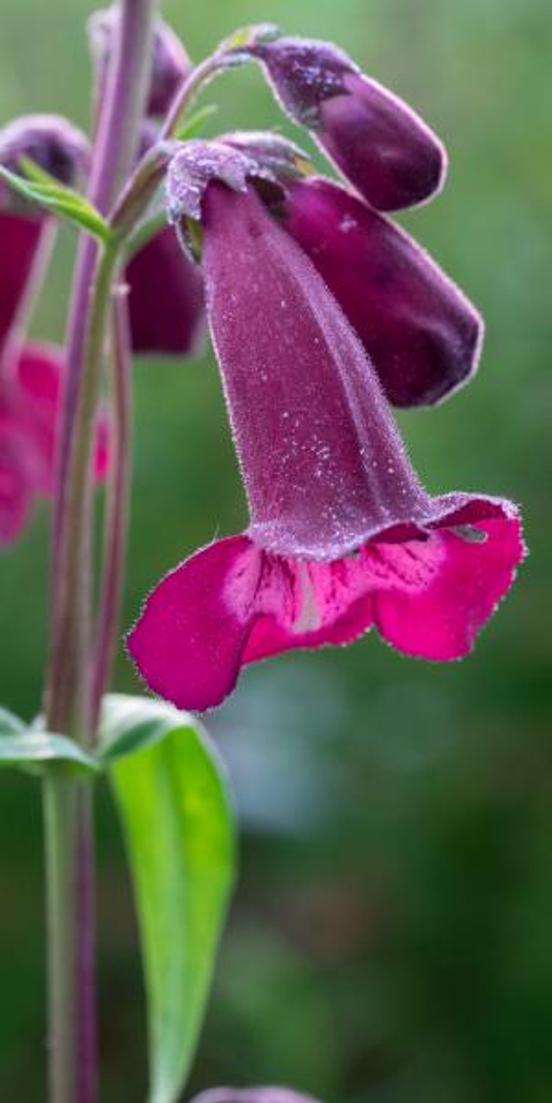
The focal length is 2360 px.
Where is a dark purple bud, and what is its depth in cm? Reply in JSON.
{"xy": [387, 293], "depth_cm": 17.0}
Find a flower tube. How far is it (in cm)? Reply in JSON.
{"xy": [313, 491], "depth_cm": 15.4}
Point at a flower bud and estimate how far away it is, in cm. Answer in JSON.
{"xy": [356, 122], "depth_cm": 17.3}
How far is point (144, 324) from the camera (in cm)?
20.4
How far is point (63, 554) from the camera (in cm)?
18.3
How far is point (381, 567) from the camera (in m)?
0.17
